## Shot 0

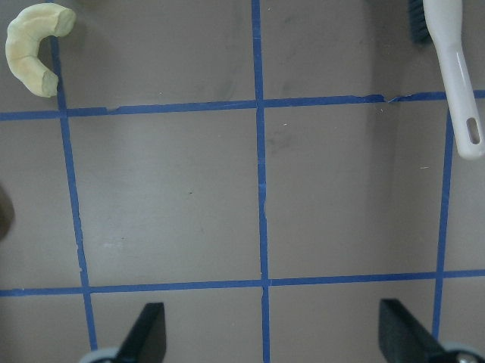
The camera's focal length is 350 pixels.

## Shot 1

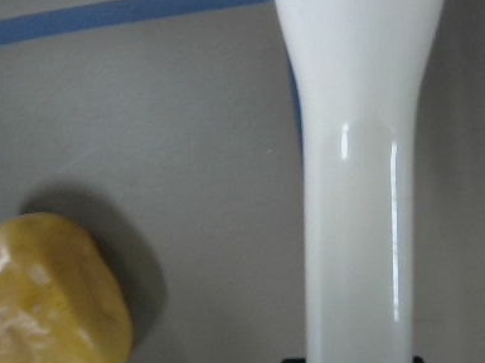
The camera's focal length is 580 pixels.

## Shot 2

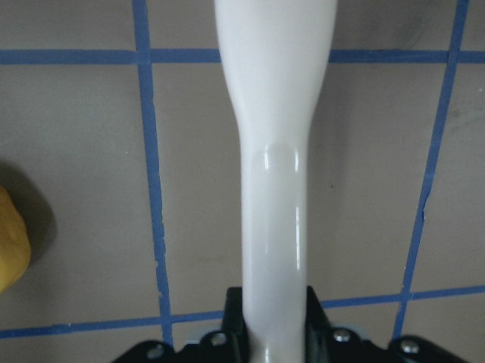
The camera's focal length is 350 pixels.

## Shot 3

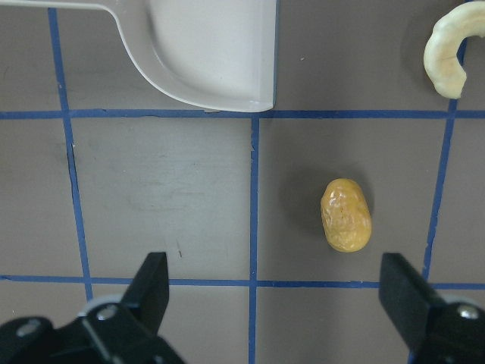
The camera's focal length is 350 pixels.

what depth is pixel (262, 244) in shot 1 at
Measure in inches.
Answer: Pixel (262, 244) in shot 1 lies at roughly 11.4 inches from the camera.
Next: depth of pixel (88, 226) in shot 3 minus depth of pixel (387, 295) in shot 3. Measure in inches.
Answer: Along the optical axis, pixel (88, 226) in shot 3 is offset behind pixel (387, 295) in shot 3 by 13.3 inches.
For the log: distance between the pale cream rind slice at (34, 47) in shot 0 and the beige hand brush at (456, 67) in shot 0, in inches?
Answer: Taking depth into account, the pale cream rind slice at (34, 47) in shot 0 and the beige hand brush at (456, 67) in shot 0 are 18.4 inches apart.
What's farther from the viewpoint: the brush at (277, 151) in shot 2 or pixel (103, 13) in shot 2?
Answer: Between pixel (103, 13) in shot 2 and the brush at (277, 151) in shot 2, the one that lies farther from the camera is pixel (103, 13) in shot 2.
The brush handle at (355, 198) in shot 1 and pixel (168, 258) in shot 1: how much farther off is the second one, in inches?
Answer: Relative to the camera, pixel (168, 258) in shot 1 is deeper than the brush handle at (355, 198) in shot 1 by 6.7 inches.
